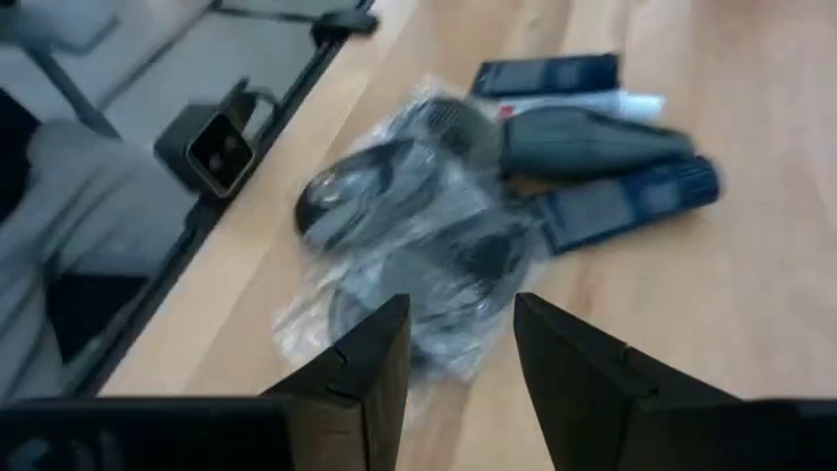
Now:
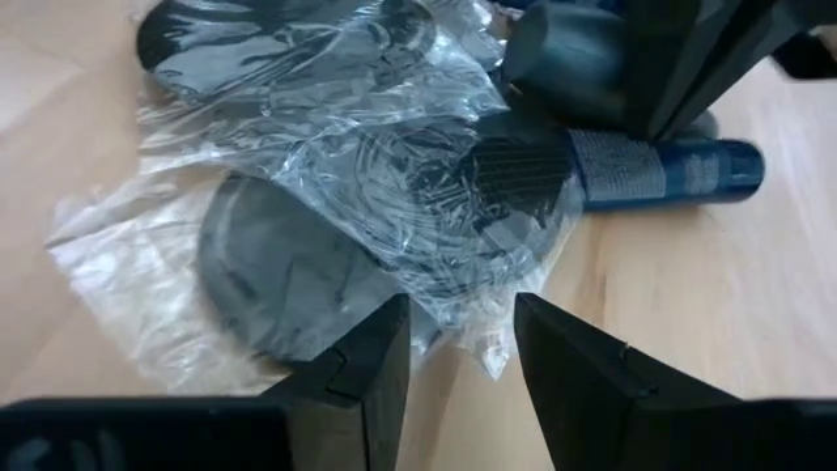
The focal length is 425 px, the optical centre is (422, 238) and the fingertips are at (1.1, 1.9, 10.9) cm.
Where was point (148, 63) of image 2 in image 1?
[303, 231]
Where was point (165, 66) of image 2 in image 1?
[309, 232]
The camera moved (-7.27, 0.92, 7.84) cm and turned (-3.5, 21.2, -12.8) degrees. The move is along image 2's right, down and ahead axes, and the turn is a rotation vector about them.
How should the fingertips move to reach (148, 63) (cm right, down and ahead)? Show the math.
Match in image 1: (303, 231)
Lens distortion: small
With the camera's turn undone = (303, 231) rotated by (3.5, -21.2, 12.8) degrees = (113, 149)
Parallax in y = 149 - 63 = 86 px
Pixels from centre = 149 - 238 = -89 px
Depth = (focal length * move down - pixels from centre * move ahead) / parallax = (425 * 0.92 - (-89) * 7.84) / 86 = (391 - (-697.76)) / 86 = 1088.76 / 86 = 12.7 cm
Right of the camera = (x - centre x) * depth / focal length = (148 - 422) * 12.7 / 425 = -8.2 cm
Down from the camera = (y - centre y) * depth / focal length = (63 - 238) * 12.7 / 425 = -5.2 cm
Offset = (right, down, depth) - fingertips = (-8.2, -5.2, 12.7) - (1.1, 1.9, 10.9) = (-9.3, -7.1, 1.8) cm
Would the fingertips close on that exact spot? no
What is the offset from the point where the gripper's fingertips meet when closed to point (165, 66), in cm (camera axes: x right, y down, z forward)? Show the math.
Match in image 1: (309, 232)
Lens distortion: small
With the camera's turn undone = (309, 232) rotated by (3.5, -21.2, 12.8) degrees = (121, 152)
Parallax in y = 152 - 66 = 86 px
Pixels from centre = 152 - 238 = -86 px
Depth = (focal length * move down - pixels from centre * move ahead) / parallax = (425 * 0.92 - (-86) * 7.84) / 86 = (391 - (-674.24)) / 86 = 1065.24 / 86 = 12.4 cm
Right of the camera = (x - centre x) * depth / focal length = (165 - 422) * 12.4 / 425 = -7.5 cm
Down from the camera = (y - centre y) * depth / focal length = (66 - 238) * 12.4 / 425 = -5.0 cm
Offset = (right, down, depth) - fingertips = (-7.5, -5.0, 12.4) - (1.1, 1.9, 10.9) = (-8.6, -6.9, 1.5) cm
Would the fingertips close on that exact spot? no
